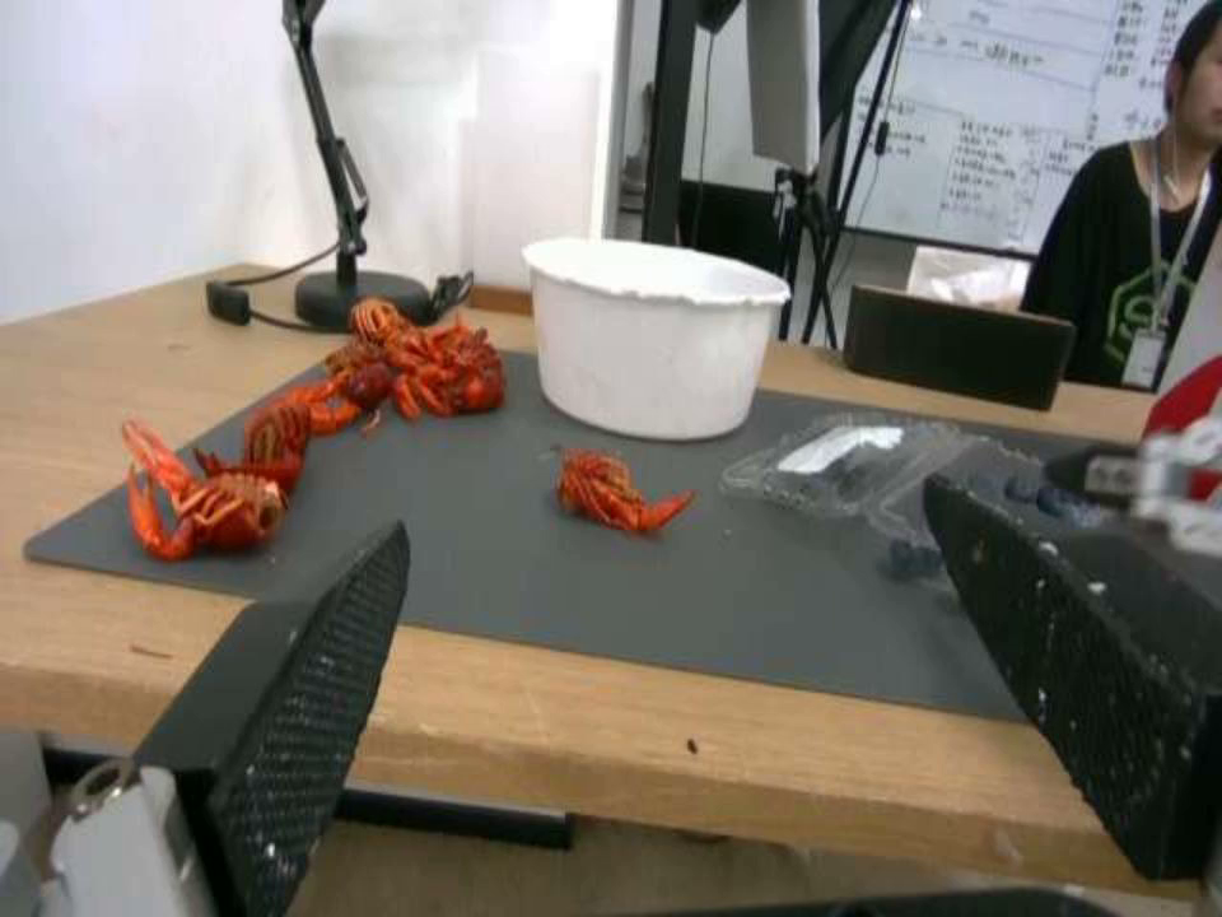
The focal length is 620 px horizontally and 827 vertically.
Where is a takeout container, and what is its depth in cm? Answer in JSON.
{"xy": [651, 333], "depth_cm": 44.0}
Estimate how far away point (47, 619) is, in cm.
25.6
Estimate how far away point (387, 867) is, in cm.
102.3
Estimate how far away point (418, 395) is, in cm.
47.3
